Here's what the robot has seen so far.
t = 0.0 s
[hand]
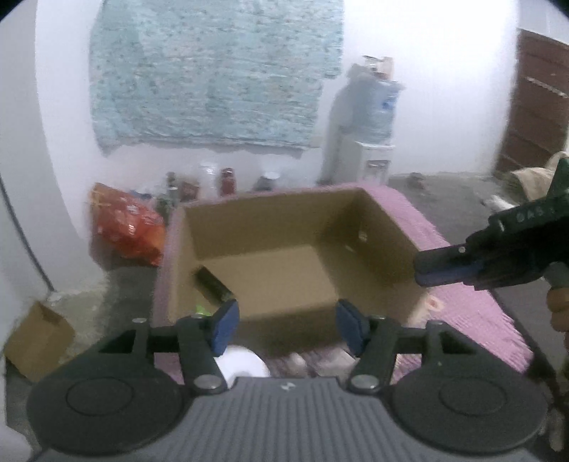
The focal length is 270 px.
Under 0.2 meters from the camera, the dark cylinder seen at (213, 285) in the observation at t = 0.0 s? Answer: Nope
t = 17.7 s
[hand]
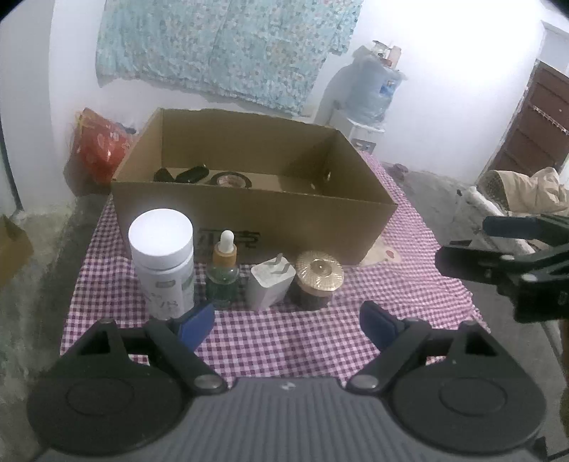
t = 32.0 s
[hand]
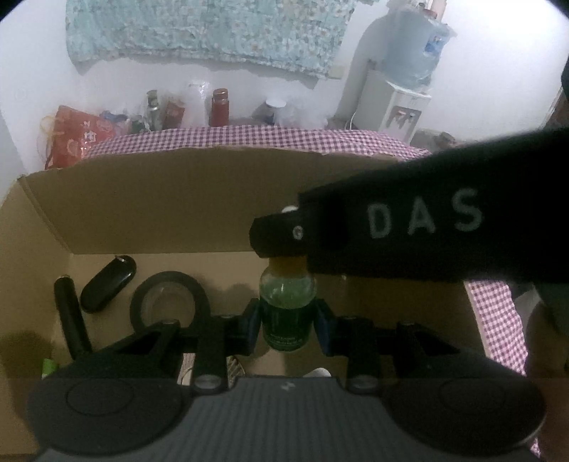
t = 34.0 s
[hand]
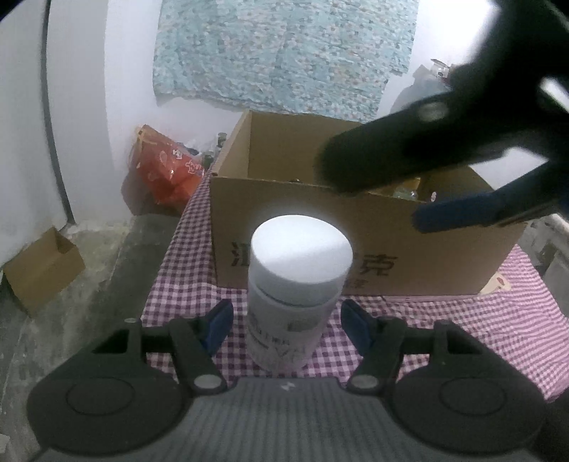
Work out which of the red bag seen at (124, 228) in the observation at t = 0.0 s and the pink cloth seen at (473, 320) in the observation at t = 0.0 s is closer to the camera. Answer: The pink cloth
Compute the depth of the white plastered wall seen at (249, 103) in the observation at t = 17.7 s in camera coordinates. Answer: 1.391 meters
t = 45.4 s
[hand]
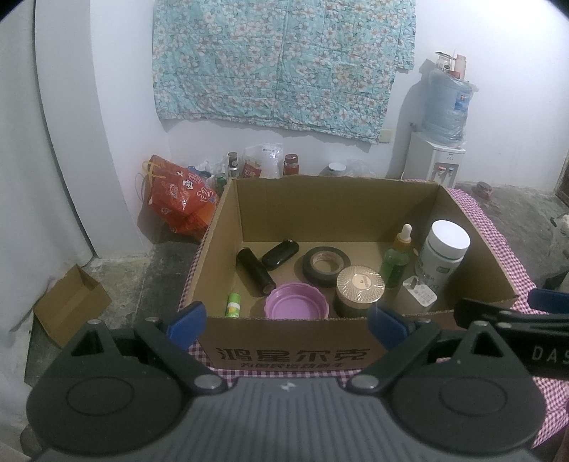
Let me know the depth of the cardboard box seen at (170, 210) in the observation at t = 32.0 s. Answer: 0.214 meters
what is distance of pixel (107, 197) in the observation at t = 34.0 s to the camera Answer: 0.939 meters
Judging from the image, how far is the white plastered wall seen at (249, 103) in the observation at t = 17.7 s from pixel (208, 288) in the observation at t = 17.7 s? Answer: 1.439 meters
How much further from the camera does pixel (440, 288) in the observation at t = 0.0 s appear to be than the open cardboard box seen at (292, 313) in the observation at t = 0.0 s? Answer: 0.160 meters
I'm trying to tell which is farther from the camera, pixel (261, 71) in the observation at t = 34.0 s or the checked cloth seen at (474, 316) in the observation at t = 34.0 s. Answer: Pixel (261, 71) in the observation at t = 34.0 s
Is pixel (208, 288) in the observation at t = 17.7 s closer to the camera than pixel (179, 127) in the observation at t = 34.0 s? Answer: Yep
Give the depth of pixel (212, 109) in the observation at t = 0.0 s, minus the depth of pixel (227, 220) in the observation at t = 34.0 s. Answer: 1.048 meters
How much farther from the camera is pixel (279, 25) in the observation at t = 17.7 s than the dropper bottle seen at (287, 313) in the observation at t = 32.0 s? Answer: 0.929 meters
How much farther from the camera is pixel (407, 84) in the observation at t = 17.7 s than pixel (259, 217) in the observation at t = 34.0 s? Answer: 1.241 meters
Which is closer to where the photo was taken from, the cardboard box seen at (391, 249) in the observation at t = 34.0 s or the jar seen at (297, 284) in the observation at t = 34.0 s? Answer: The jar
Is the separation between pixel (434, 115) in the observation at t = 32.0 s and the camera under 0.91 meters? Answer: Nope
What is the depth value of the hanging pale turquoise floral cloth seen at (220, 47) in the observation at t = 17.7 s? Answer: 1.078 meters
